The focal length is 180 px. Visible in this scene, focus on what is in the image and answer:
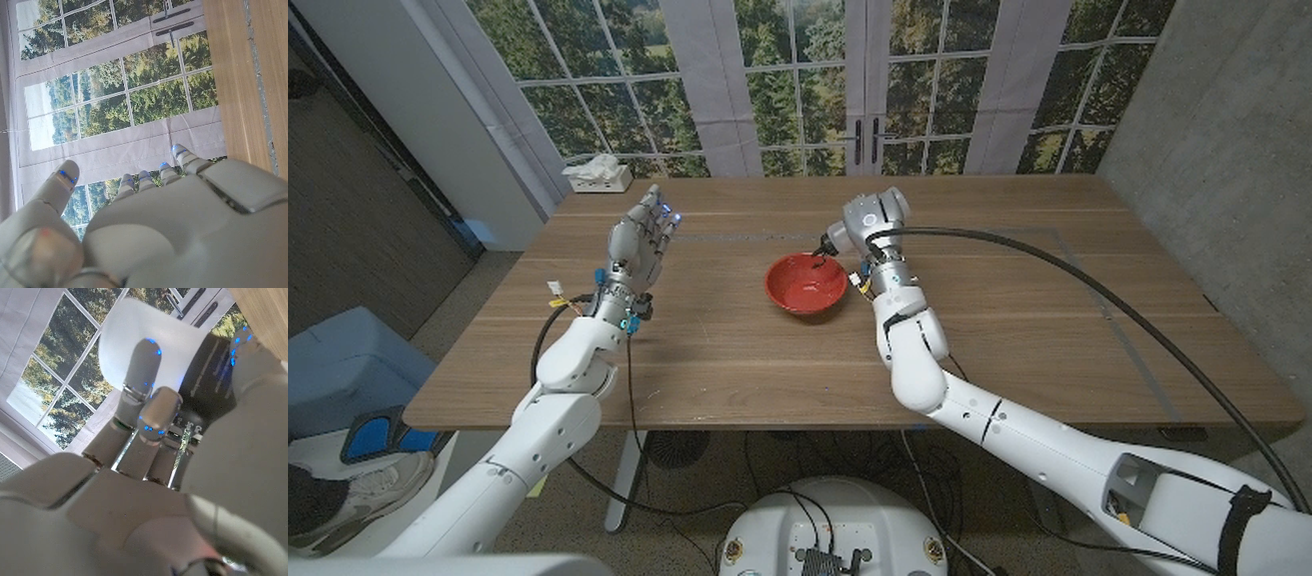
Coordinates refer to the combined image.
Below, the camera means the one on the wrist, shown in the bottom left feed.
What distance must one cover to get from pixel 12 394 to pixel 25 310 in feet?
0.820

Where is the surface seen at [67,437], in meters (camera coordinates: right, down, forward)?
(-0.265, 0.019, 0.680)

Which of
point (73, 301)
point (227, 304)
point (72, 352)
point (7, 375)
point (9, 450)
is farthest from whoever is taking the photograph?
point (9, 450)

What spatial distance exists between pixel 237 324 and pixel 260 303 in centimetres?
11.9

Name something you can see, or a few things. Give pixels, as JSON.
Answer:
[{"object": "oil cruet", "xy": [217, 364]}]

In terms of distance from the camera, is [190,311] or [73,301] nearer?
[190,311]

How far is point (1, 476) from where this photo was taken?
1339mm

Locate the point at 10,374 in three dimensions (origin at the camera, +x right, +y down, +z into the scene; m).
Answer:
(-0.414, -0.168, 0.636)

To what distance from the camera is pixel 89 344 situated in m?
0.548

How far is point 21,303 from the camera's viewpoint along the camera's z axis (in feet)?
1.776

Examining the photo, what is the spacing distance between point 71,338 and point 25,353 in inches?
6.21

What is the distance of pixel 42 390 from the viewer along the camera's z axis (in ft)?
2.087

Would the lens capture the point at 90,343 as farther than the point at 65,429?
No

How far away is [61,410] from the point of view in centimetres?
64.8

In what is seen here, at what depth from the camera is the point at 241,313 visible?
441 millimetres

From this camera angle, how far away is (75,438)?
67.6 centimetres

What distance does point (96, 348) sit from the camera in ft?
1.799

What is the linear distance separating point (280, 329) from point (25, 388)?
0.722 metres
